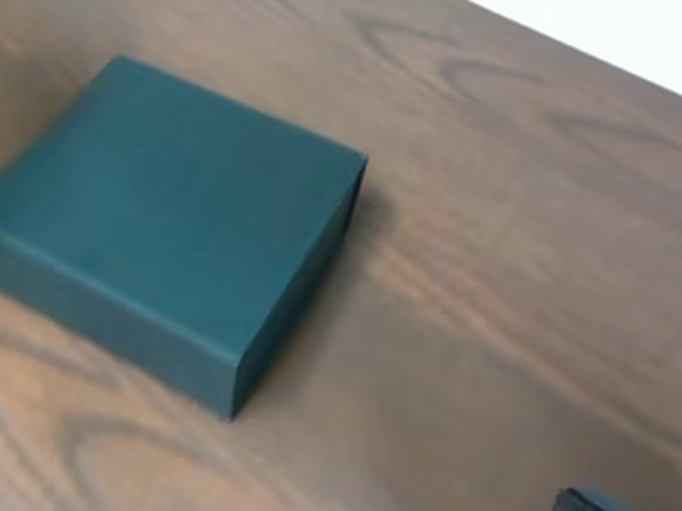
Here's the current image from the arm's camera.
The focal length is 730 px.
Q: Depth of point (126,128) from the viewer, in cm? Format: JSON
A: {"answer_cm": 47.9}
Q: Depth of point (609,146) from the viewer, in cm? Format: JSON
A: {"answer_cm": 66.7}
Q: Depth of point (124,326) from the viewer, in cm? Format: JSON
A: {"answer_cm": 42.3}
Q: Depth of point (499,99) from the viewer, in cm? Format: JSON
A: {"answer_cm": 68.2}
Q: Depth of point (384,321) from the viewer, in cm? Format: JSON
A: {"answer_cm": 52.5}
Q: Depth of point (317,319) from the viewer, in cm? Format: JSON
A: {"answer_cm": 51.6}
